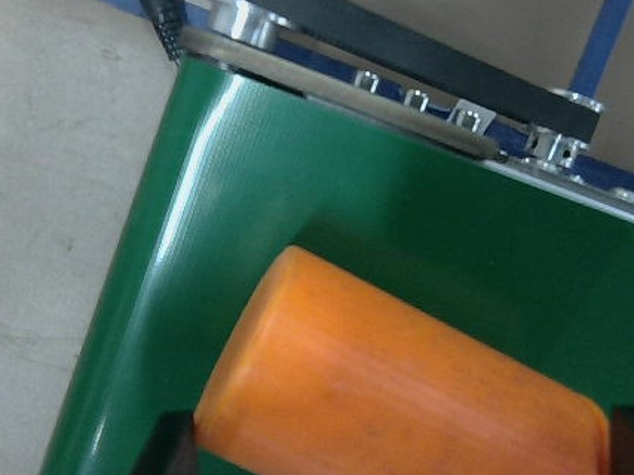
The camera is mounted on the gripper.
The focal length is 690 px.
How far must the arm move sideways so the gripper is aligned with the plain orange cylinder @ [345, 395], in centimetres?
Left by 1.2 centimetres
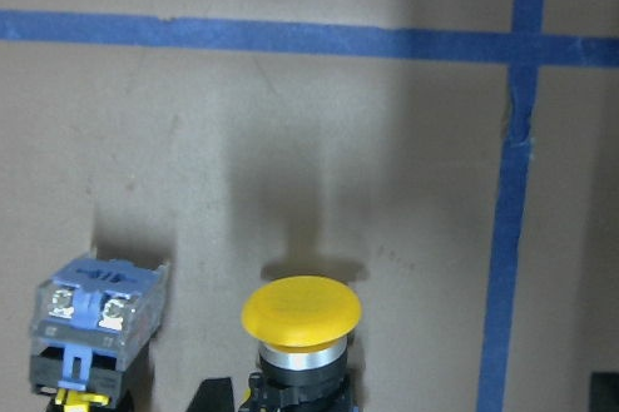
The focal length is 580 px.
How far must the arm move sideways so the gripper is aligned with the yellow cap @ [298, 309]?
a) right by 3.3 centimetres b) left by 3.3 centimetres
b)
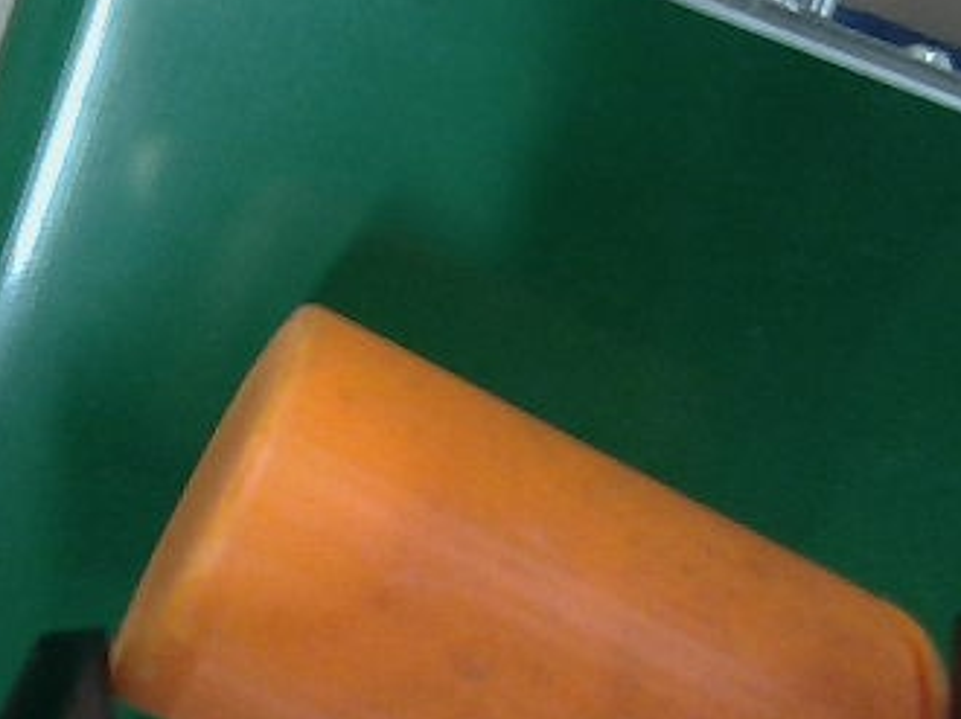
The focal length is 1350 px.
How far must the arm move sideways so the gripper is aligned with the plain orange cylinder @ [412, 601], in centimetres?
Left by 1.3 centimetres
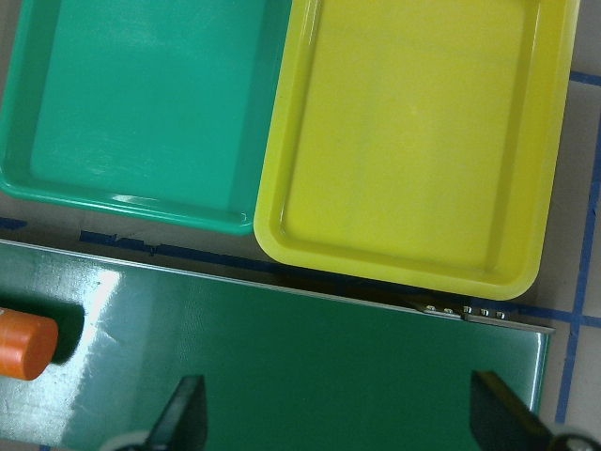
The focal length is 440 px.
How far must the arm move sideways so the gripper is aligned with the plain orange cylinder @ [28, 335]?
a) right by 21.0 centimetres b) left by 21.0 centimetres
b)
